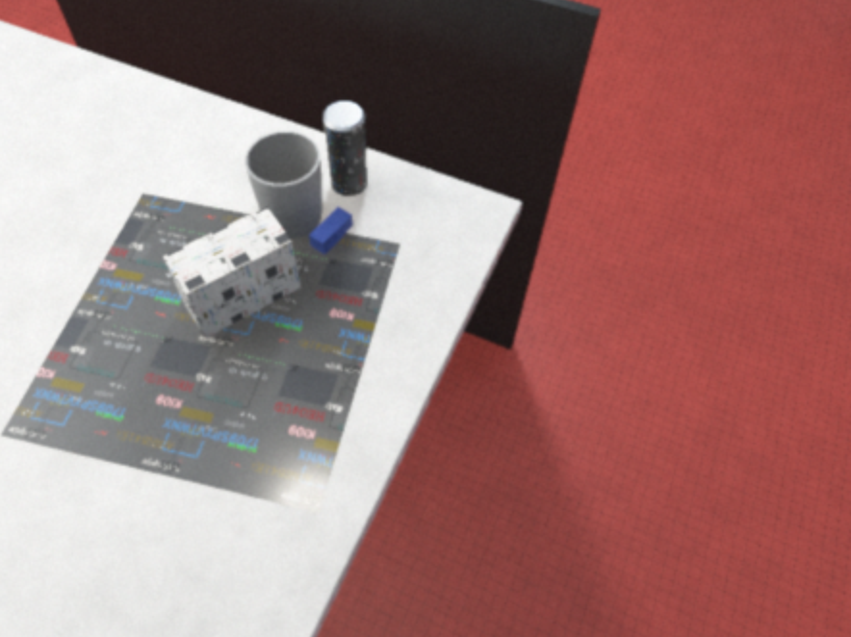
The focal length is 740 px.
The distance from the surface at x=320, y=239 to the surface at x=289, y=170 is 11.3 centimeters.
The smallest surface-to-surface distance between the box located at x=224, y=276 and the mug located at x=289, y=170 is 2.2 centimeters.
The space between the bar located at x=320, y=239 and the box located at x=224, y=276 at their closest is 4.4 centimeters.
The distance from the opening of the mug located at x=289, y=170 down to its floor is 11.1 centimeters.
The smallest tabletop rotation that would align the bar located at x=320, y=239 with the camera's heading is 32°.
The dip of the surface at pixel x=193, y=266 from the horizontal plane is 0°.
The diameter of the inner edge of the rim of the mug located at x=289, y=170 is 8.7 centimeters.
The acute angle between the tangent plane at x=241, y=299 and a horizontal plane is 90°.
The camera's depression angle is 59°.
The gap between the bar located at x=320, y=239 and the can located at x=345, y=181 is 3.6 centimeters.
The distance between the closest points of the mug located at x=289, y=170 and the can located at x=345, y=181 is 2.1 centimeters.
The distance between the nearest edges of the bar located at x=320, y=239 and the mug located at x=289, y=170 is 1.1 centimeters.
